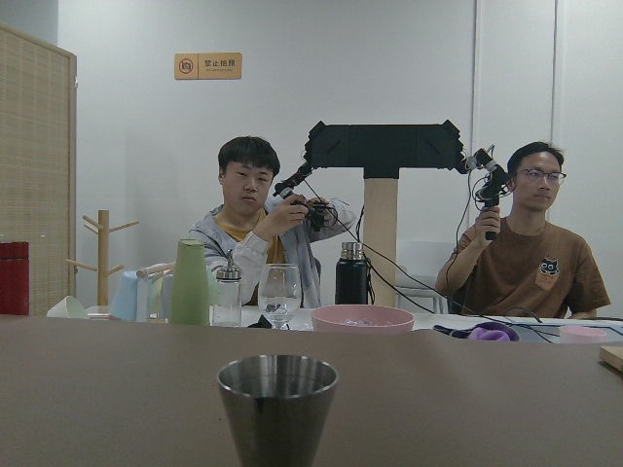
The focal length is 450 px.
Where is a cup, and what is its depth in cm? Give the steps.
Location: (275, 396)
Opposite edges: (226, 411), (327, 411)
Apparent size = 327 - 226 = 101 px
Actual size: about 4.3 cm
Distance = focal length * actual size / apparent size = 450 * 4.3 / 101 = 19.2 cm
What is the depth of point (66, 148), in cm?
184.9
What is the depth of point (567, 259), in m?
1.590
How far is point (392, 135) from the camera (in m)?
1.253
